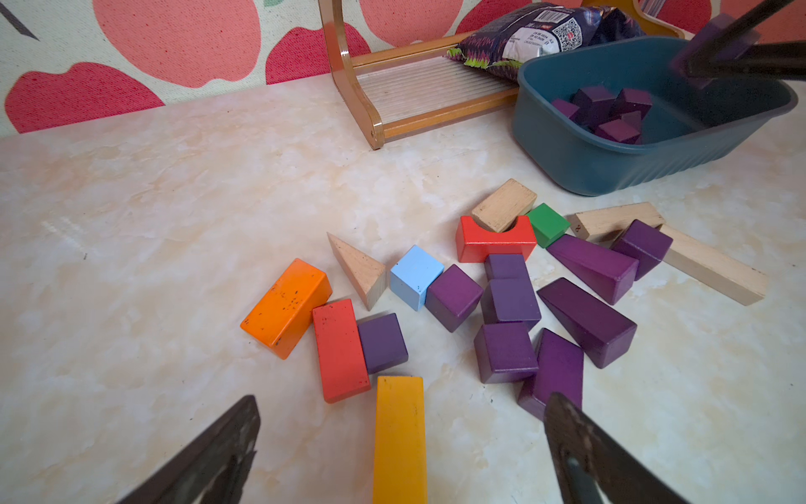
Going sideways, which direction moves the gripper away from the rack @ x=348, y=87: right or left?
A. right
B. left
A
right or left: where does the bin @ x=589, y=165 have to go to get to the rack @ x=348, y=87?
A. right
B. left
B
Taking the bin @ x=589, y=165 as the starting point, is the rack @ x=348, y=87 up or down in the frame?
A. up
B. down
A
